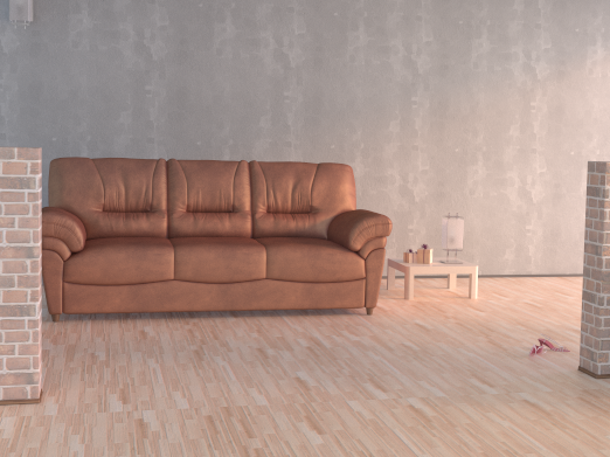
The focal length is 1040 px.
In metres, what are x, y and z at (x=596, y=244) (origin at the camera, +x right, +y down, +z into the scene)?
(1.42, 0.08, 4.95)

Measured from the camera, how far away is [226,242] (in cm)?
665

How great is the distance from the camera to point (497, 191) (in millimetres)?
8617

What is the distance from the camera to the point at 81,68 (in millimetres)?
7916

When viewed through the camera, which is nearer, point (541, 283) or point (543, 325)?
point (543, 325)

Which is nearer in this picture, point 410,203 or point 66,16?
point 66,16

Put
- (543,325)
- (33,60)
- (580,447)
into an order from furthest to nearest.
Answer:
(33,60) > (543,325) > (580,447)

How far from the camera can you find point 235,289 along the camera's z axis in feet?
21.4

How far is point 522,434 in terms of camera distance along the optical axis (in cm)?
399

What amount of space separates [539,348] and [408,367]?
2.72ft

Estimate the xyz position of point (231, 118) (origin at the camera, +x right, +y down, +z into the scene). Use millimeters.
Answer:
(-560, -853, 8155)

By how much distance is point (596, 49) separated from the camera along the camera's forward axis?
8.67 metres

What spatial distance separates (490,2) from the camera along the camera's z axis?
846cm

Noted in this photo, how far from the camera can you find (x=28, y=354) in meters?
4.44

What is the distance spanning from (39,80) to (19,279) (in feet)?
12.4

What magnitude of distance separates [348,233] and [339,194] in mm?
704

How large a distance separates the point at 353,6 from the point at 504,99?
1485 millimetres

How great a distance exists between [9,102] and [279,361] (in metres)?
3.63

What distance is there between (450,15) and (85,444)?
556 centimetres

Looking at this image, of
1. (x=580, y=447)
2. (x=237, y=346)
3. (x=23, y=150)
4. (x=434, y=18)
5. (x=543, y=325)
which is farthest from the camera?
(x=434, y=18)

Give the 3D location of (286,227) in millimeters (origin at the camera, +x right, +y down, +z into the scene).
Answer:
(-119, -8, 7120)

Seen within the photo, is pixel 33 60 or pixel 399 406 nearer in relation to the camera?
pixel 399 406

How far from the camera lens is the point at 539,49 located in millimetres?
8578
